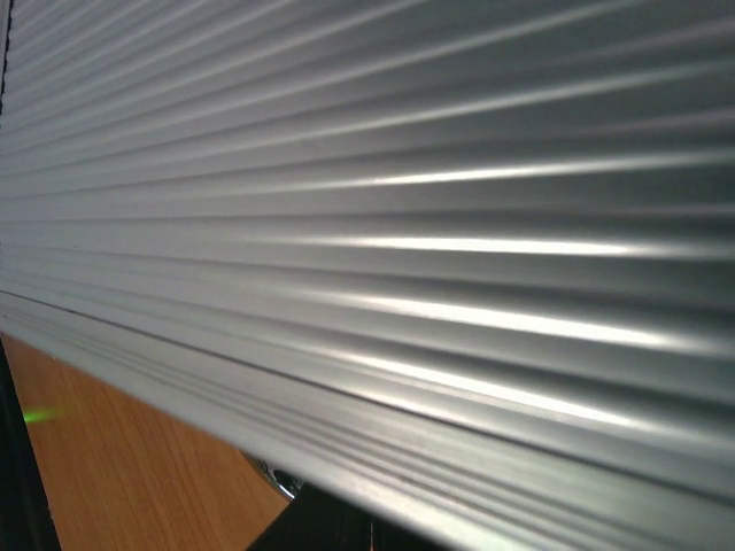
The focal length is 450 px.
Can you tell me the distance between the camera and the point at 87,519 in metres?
0.197

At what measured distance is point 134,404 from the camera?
0.586 feet

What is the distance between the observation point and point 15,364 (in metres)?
0.269

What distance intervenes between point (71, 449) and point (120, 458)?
1.95 inches

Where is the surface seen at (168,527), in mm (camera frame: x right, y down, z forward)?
(-71, 90, 158)

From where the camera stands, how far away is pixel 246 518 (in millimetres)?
134

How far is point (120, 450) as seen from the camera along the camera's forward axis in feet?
0.601

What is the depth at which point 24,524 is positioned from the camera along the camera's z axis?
0.243 metres

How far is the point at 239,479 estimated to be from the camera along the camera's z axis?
0.137 metres

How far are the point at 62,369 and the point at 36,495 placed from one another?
75 mm

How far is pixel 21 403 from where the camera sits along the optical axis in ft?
0.850

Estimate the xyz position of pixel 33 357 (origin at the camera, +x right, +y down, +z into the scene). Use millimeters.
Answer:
(-189, 47, 251)

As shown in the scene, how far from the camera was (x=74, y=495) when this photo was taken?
0.677 feet

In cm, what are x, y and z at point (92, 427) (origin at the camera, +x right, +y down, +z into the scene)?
(-12.4, 6.9, 20.0)
